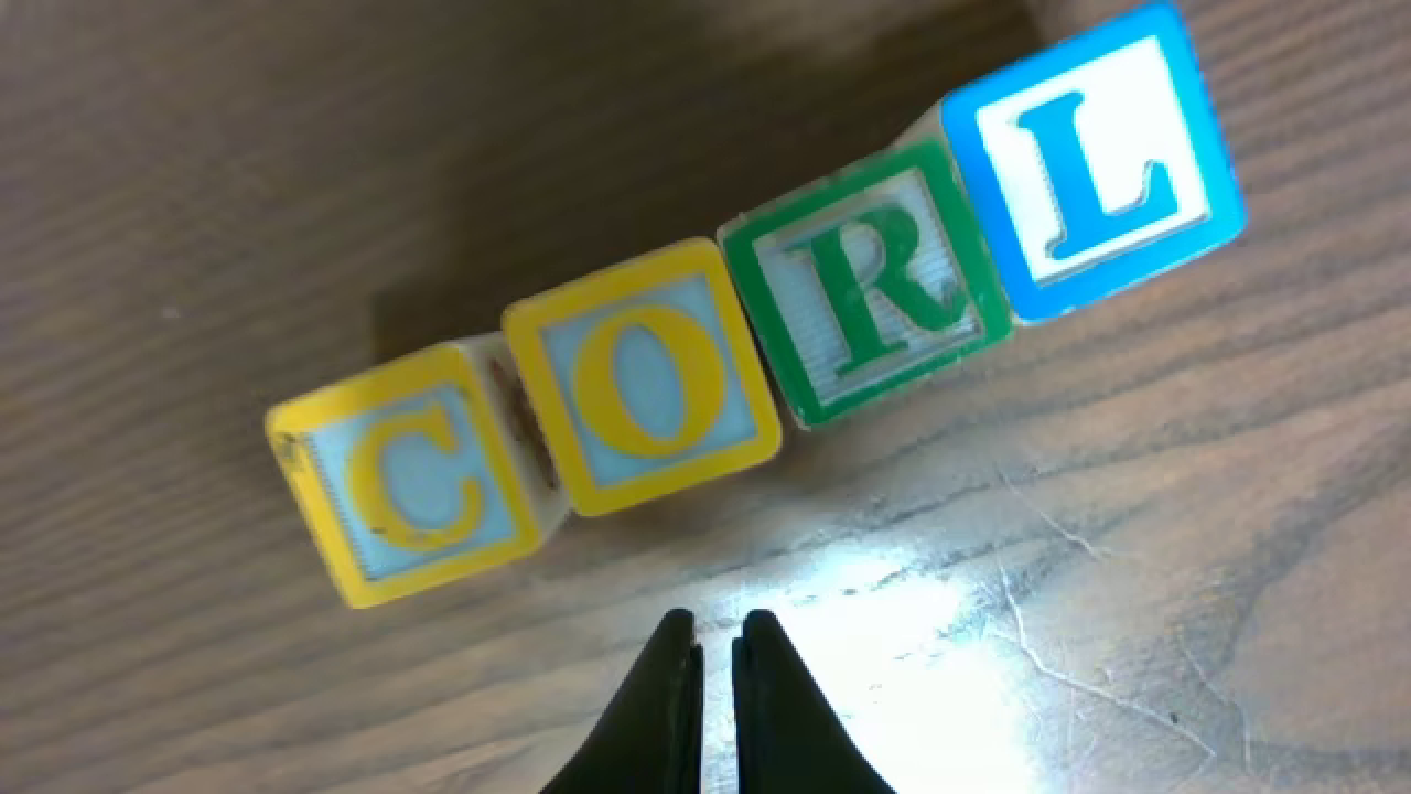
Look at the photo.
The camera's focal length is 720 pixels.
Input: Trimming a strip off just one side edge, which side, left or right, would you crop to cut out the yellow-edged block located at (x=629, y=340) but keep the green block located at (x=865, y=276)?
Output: left
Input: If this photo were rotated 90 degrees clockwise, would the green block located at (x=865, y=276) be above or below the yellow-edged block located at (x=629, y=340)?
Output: below
